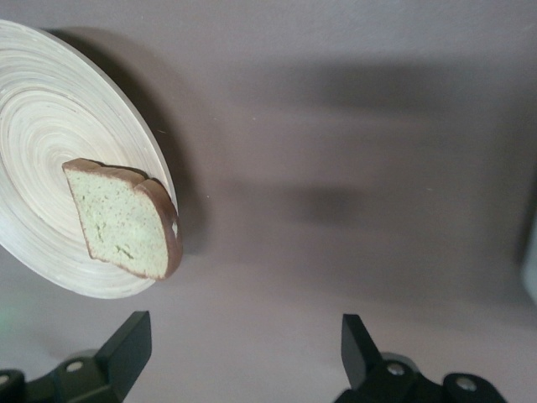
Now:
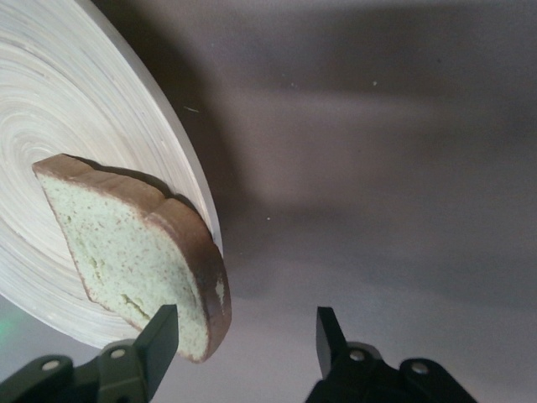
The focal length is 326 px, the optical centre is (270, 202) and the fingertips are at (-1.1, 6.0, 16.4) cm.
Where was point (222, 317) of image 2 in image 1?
[176, 246]
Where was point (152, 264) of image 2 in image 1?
[136, 216]
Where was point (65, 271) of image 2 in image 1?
[72, 242]
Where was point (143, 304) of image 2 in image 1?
[129, 248]
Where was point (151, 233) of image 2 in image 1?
[137, 196]
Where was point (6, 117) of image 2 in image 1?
[44, 135]
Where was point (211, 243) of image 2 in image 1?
[170, 202]
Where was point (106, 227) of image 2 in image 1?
[110, 198]
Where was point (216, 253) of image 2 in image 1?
[172, 207]
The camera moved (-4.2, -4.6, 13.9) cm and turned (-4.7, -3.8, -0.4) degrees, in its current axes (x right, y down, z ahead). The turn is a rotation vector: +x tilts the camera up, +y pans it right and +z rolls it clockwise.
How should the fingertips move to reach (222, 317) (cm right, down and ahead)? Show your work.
In image 1: (176, 246)
Lens distortion: small
Without the rotation = (176, 246) rotated by (4.7, 3.8, 0.4) degrees = (199, 218)
Disparity in y = 218 - 317 = -99 px
Pixels from centre = 218 - 202 = 16 px
Depth = (focal length × move down - pixels from centre × move ahead) / disparity = (326 × (-4.6) - 16 × 13.9) / (-99) = (-1499.6 - 222.4) / (-99) = -1722 / (-99) = 17.4 cm
Right of the camera = (x - centre x) × depth / focal length = (222 - 270) × 17.4 / 326 = -2.6 cm
Down from the camera = (y - centre y) × depth / focal length = (317 - 202) × 17.4 / 326 = 6.1 cm
Offset = (right, down, depth) - fingertips = (-2.6, 6.1, 17.4) - (-1.1, 6.0, 16.4) = (-1.5, 0.1, 1.0) cm
Is that point where the fingertips would close? maybe
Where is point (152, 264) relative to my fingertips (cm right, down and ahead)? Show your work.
In image 1: (136, 216)
Lens distortion: small
Without the rotation = (136, 216) rotated by (4.7, 3.8, 0.4) degrees = (161, 188)
Disparity in y = 188 - 264 = -76 px
Pixels from centre = 188 - 202 = -14 px
Depth = (focal length × move down - pixels from centre × move ahead) / disparity = (326 × (-4.6) - (-14) × 13.9) / (-76) = (-1499.6 - (-194.6)) / (-76) = -1305 / (-76) = 17.2 cm
Right of the camera = (x - centre x) × depth / focal length = (152 - 270) × 17.2 / 326 = -6.2 cm
Down from the camera = (y - centre y) × depth / focal length = (264 - 202) × 17.2 / 326 = 3.3 cm
Offset = (right, down, depth) - fingertips = (-6.2, 3.3, 17.2) - (-1.1, 6.0, 16.4) = (-5.1, -2.7, 0.8) cm
Is that point where the fingertips would close? no
